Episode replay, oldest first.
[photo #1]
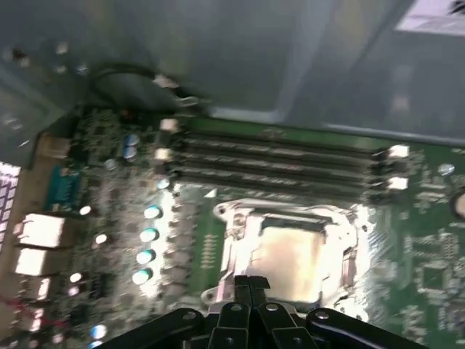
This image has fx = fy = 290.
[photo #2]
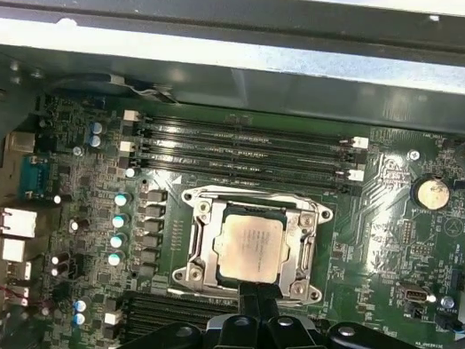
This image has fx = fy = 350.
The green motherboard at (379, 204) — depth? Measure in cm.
roughly 23.7 centimeters
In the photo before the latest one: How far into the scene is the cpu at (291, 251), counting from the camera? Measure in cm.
roughly 18.2 centimeters
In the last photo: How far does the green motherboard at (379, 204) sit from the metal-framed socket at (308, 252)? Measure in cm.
roughly 5.9 centimeters
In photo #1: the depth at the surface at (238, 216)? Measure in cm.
roughly 19.1 centimeters
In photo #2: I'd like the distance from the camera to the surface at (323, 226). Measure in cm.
roughly 24.1 centimeters
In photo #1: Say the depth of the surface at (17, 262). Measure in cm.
roughly 16.6 centimeters
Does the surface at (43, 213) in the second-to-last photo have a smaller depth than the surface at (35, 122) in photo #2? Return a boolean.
true
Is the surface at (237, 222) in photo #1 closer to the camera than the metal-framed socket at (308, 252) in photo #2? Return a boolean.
true
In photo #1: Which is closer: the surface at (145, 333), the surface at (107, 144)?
the surface at (145, 333)
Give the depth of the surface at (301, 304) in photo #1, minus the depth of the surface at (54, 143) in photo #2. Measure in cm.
-7.4 centimeters
